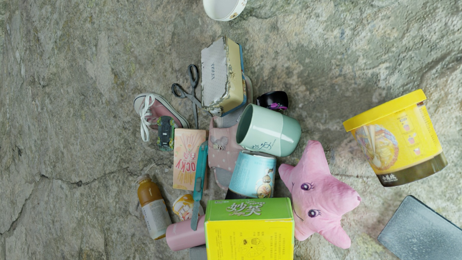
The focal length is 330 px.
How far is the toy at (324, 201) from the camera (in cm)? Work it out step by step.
Edges: (313, 140), (340, 247)
Actual span across the view ≈ 20.0 cm
Apparent span = √((340 - 313)² + (247 - 140)²) = 110 px
Depth = focal length · actual span / apparent span = 330 · 20.0 / 110 = 60.0 cm
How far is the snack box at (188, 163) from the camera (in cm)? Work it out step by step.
Edges: (191, 128), (187, 190)
Actual span across the view ≈ 15.7 cm
Apparent span = √((191 - 187)² + (190 - 128)²) = 62 px
Depth = focal length · actual span / apparent span = 330 · 15.7 / 62 = 83.6 cm
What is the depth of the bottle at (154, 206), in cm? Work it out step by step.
Edges: (142, 174), (163, 237)
Actual span across the view ≈ 19.2 cm
Apparent span = √((163 - 142)² + (237 - 174)²) = 66 px
Depth = focal length · actual span / apparent span = 330 · 19.2 / 66 = 96.0 cm
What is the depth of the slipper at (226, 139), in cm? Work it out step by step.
Edges: (245, 75), (223, 189)
Actual span across the view ≈ 26.5 cm
Apparent span = √((245 - 223)² + (189 - 75)²) = 116 px
Depth = focal length · actual span / apparent span = 330 · 26.5 / 116 = 75.4 cm
